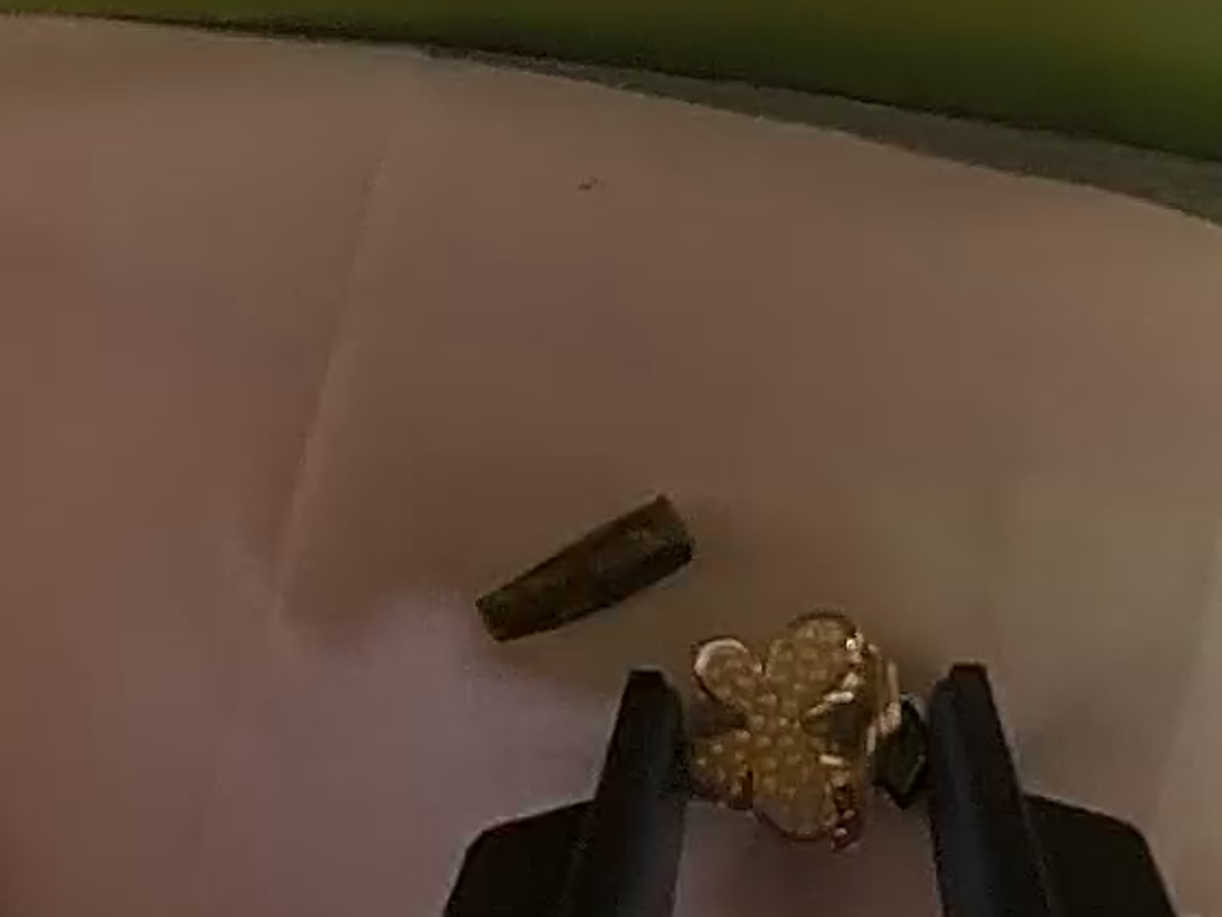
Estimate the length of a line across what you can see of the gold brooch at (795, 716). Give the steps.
Real span ≈ 2.0 cm
Edges: (792, 838), (798, 617)
Span in the image = √((798 - 792)² + (838 - 617)²) = 221 px
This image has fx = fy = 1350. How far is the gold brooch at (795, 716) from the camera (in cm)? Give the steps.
Distance = focal length · real span / span in the image = 1350 · 2.0 / 221 = 12.2 cm
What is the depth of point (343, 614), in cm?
13.0
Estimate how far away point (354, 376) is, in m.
0.137
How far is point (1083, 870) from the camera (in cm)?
9.3
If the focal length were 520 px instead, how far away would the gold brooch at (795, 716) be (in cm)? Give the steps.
Distance = focal length · real span / span in the image = 520 · 2.0 / 221 = 4.7 cm
